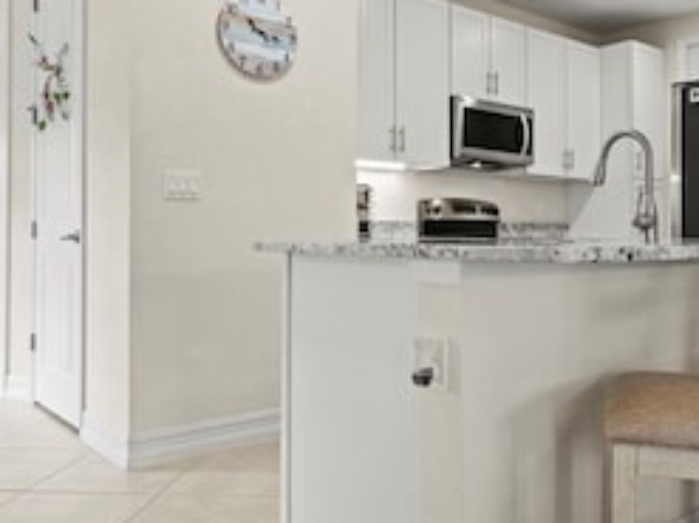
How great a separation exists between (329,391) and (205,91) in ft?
5.43

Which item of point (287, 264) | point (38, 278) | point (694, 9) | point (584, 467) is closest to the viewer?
point (584, 467)

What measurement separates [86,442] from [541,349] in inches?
92.6

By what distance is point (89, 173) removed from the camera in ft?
10.2

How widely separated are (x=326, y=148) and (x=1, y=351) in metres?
2.26

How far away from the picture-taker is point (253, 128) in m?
3.03

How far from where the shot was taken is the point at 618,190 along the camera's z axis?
499 cm

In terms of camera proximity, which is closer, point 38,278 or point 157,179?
point 157,179

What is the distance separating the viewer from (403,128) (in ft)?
13.3

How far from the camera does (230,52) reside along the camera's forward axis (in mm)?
2935

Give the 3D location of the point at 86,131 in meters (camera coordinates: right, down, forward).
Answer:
(-1.12, -0.58, 3.10)

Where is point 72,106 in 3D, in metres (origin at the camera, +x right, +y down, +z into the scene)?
(-1.26, -0.73, 3.30)

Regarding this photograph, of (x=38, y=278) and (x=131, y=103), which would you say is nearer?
(x=131, y=103)

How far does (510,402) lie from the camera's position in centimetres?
135

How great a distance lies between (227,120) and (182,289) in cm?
74

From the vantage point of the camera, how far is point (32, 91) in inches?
148

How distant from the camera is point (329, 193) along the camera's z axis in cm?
328

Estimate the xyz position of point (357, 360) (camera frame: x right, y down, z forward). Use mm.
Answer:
(32, 227, 1614)

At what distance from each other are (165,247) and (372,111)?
1627 millimetres

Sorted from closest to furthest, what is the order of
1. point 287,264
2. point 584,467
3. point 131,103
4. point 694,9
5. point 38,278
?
point 584,467, point 287,264, point 131,103, point 38,278, point 694,9

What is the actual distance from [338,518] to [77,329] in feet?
6.32

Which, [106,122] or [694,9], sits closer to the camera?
[106,122]

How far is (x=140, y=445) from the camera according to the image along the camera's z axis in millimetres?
2778
